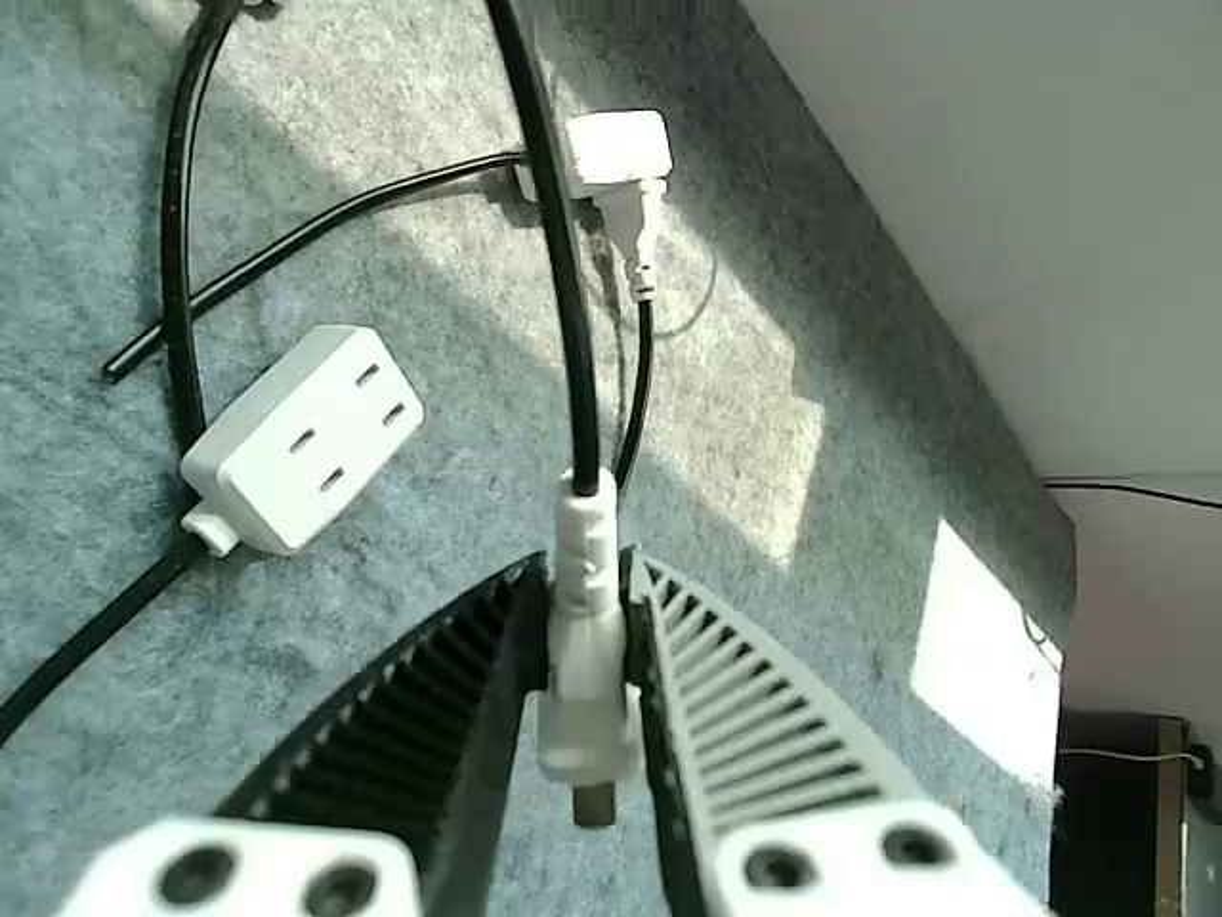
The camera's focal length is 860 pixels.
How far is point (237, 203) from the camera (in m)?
0.204
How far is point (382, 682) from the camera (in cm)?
9.9
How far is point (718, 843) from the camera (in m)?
0.076
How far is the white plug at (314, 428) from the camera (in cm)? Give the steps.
True size ≈ 5.8 cm
Edge pixels: (203, 540), (388, 355)
Size in pixels = √((388 − 203)² + (540 − 355)²) = 262 px
Depth = focal length × true size / size in pixels = 860 × 5.8 / 262 = 19.0 cm
